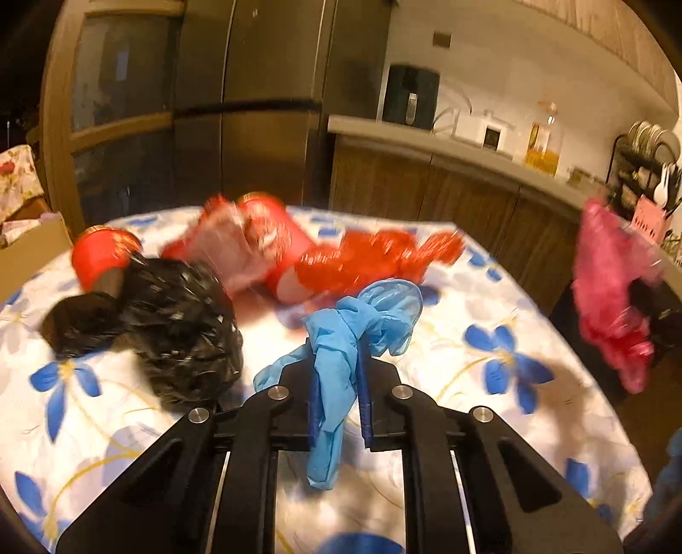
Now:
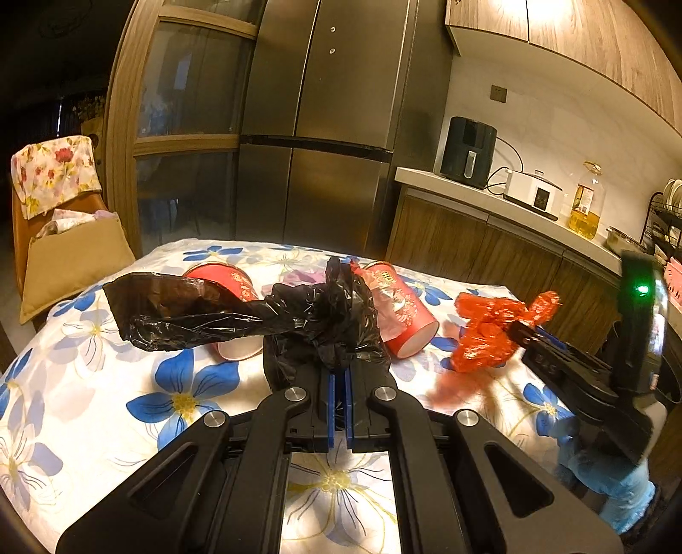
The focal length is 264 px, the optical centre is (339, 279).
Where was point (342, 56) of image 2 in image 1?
[265, 16]
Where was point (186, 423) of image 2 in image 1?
[69, 388]
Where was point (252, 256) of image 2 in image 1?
[164, 222]
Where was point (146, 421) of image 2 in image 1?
[42, 390]
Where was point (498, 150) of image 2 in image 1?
[444, 93]
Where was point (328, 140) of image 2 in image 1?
[255, 100]
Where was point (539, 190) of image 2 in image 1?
[489, 129]
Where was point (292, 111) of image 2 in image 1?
[219, 78]
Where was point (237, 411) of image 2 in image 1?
[106, 372]
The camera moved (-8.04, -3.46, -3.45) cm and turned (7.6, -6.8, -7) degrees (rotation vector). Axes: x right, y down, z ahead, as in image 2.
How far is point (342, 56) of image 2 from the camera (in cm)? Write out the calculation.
Match in image 1: (265, 16)
Lens distortion: too large to triangulate
Estimated depth ≈ 64.7 cm
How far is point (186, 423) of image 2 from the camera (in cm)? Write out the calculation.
Match in image 1: (69, 388)
Lens distortion: too large to triangulate
Estimated depth ≈ 14.1 cm
